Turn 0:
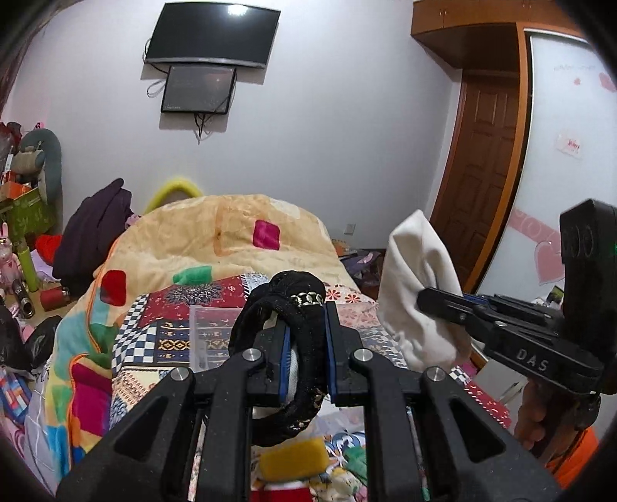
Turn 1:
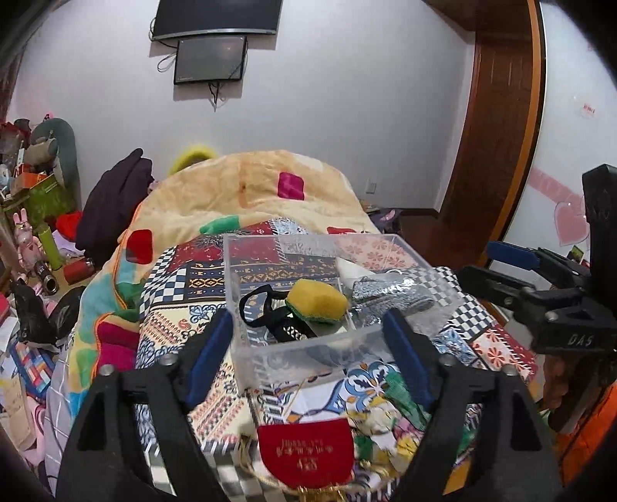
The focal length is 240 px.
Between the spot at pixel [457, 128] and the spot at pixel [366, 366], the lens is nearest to the spot at pixel [366, 366].
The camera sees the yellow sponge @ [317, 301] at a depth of 20.4 centimeters.
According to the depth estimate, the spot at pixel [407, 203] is 204.5 centimeters from the camera.
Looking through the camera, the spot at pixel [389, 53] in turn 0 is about 126.6 centimeters away.
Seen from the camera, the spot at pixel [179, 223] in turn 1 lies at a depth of 53.9 centimeters.
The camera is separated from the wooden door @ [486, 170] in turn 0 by 147.6 centimeters.
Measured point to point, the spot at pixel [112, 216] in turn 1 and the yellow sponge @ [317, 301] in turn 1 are 68.3 centimeters apart.
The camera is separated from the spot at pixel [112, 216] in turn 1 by 51.7 centimeters.
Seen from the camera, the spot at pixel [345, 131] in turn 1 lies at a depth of 148.2 centimeters.
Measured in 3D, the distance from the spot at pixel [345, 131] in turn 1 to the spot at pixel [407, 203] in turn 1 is 95.0 centimeters.
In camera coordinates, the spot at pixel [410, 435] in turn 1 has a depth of 14.7 centimeters.
